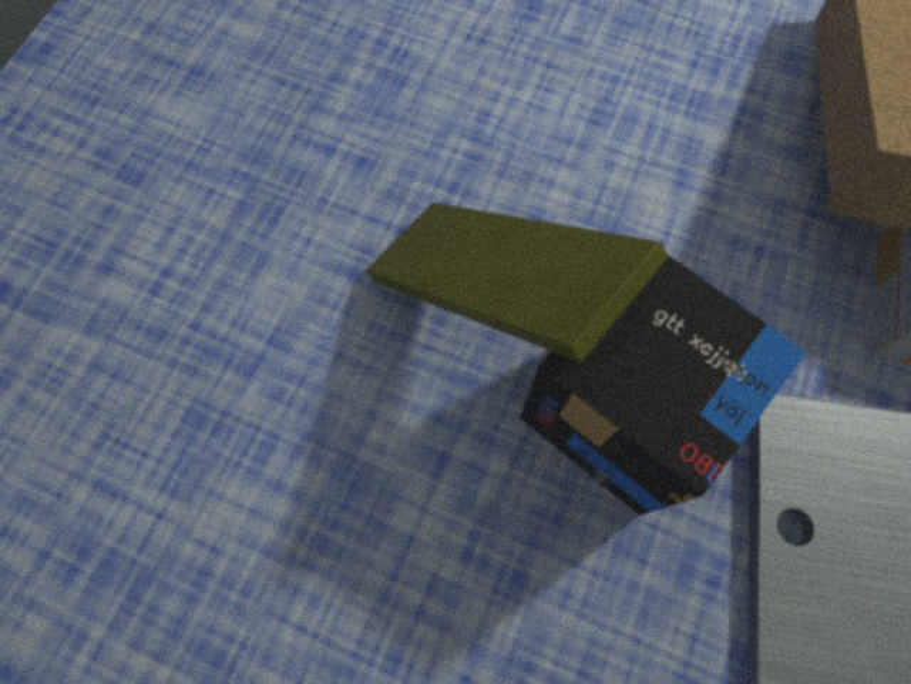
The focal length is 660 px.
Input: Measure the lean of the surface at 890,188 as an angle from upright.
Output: 15 deg.
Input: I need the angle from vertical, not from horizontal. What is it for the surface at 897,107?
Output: 75 deg.
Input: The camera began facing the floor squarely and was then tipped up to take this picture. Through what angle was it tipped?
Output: 19 deg.
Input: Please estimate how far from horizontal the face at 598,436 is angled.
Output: 90 deg.
